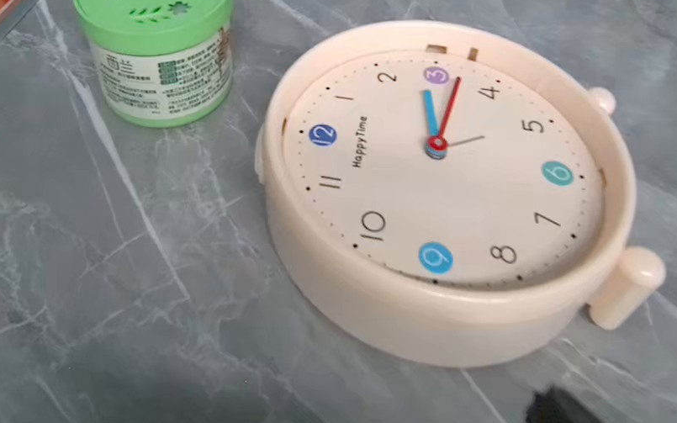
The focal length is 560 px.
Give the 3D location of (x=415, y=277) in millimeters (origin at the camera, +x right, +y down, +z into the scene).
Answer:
(22, 17, 184)

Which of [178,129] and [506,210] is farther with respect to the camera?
[178,129]

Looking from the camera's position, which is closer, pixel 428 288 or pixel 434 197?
pixel 428 288

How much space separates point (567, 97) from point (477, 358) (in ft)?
0.336

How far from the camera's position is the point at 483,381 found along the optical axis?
201 mm

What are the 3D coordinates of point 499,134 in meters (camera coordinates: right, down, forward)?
(0.060, -0.028, 0.221)

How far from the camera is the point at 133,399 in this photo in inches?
7.32

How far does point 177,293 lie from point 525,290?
0.380ft

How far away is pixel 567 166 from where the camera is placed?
214 mm

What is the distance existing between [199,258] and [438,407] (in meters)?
0.094

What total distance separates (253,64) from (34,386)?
164mm

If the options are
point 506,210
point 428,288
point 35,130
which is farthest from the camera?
point 35,130

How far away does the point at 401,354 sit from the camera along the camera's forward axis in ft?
0.657

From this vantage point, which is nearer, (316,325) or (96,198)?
(316,325)

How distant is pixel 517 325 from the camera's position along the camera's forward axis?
0.181 metres

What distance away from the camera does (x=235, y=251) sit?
21.9 centimetres

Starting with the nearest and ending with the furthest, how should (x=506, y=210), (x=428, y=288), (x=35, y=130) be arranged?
1. (x=428, y=288)
2. (x=506, y=210)
3. (x=35, y=130)

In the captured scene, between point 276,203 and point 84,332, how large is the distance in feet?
0.255

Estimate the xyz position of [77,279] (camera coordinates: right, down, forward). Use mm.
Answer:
(-97, 23, 207)

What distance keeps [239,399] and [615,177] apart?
144mm

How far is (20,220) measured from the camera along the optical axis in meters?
0.219

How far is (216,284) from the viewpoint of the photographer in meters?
0.211

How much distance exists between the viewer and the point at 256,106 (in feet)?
0.862
